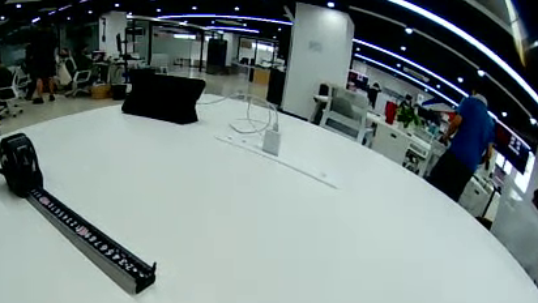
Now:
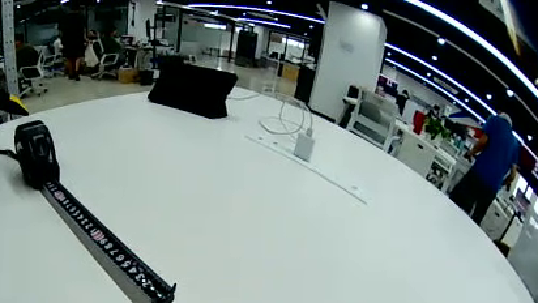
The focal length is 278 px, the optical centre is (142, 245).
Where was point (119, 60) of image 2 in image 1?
[92, 77]
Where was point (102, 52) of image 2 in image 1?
[75, 70]
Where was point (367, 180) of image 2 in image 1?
[337, 168]
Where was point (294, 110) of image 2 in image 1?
[261, 110]
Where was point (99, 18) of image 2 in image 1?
[71, 36]
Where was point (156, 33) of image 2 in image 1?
[126, 47]
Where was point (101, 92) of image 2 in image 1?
[75, 108]
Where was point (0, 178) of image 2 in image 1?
out of view
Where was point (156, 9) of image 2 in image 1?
[126, 23]
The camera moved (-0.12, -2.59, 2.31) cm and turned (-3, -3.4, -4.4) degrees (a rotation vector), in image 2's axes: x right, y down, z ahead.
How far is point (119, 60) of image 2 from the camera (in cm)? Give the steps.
Match in image 1: (92, 77)
Lens distortion: too large to triangulate
Depth by eye ≈ 438.2 cm
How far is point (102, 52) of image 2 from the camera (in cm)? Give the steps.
Match in image 1: (75, 70)
Lens distortion: too large to triangulate
Depth by eye ≈ 422.2 cm
